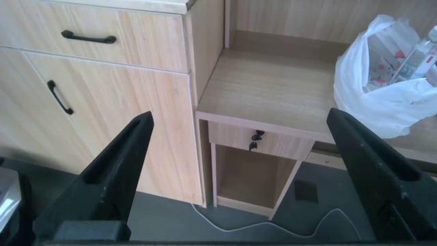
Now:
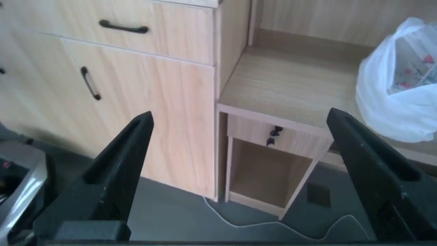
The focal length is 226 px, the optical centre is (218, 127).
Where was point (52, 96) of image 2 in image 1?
[20, 112]
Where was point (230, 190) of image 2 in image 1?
[218, 195]
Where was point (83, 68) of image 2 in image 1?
[50, 82]
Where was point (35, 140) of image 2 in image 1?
[6, 159]
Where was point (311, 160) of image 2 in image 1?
[295, 161]
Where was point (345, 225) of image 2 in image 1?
[333, 219]
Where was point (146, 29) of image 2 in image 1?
[113, 39]
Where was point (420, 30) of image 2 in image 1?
[391, 26]
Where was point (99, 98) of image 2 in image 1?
[71, 111]
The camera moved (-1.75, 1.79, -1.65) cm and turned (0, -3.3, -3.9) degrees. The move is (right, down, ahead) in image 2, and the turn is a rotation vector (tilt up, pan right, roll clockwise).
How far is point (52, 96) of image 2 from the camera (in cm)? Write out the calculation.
Same point in image 1: (20, 112)
Lens distortion: small
Corrected for the turn = (20, 112) rotated by (0, 3.3, 3.9) degrees = (43, 100)
Parallax in x = 43 − 52 = -9 px, too small to triangulate
Depth by eye ≈ 79.8 cm
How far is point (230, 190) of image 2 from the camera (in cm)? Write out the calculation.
Same point in image 1: (218, 195)
Lens distortion: small
Corrected for the turn = (218, 195) rotated by (0, 3.3, 3.9) degrees = (226, 195)
Parallax in y = 195 − 190 = 5 px, too small to triangulate
Depth by eye ≈ 98.5 cm
